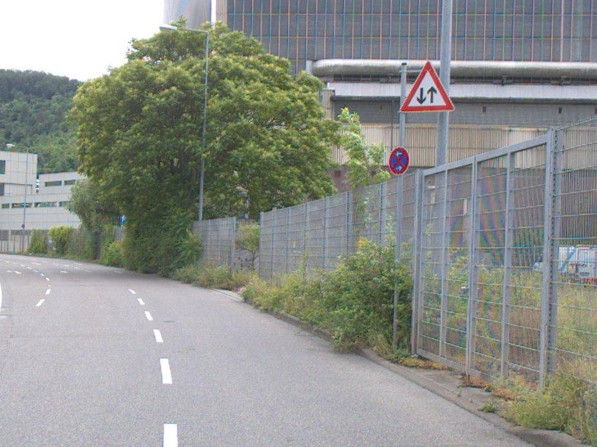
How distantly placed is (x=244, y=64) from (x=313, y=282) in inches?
1195

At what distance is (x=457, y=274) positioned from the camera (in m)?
13.7

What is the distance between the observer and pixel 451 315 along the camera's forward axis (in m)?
13.9

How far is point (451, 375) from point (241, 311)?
1355 cm

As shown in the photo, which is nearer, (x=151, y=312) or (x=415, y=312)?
(x=415, y=312)

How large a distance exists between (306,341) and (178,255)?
102 feet

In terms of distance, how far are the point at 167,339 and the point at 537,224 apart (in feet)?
30.3

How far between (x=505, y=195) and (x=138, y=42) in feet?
141

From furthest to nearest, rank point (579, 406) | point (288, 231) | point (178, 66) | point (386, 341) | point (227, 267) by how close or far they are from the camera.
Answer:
point (178, 66) > point (227, 267) > point (288, 231) > point (386, 341) > point (579, 406)

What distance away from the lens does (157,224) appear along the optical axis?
179ft

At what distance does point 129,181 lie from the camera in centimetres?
5460

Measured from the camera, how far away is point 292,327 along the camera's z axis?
72.3ft

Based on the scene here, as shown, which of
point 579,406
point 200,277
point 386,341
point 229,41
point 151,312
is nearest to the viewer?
point 579,406

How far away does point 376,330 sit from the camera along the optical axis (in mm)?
16643

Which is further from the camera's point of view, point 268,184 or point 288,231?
point 268,184

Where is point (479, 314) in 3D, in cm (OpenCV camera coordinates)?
(218, 106, 1277)

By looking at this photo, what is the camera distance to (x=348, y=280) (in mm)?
19327

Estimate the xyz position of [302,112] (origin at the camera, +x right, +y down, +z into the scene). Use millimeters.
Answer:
(185, -5404, 53236)

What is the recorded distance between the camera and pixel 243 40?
5381 centimetres

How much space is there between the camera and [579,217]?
32.1 feet

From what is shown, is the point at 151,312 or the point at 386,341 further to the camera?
the point at 151,312

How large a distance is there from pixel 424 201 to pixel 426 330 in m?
1.80

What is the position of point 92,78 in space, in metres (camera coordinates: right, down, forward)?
(-11.54, -7.76, 57.91)
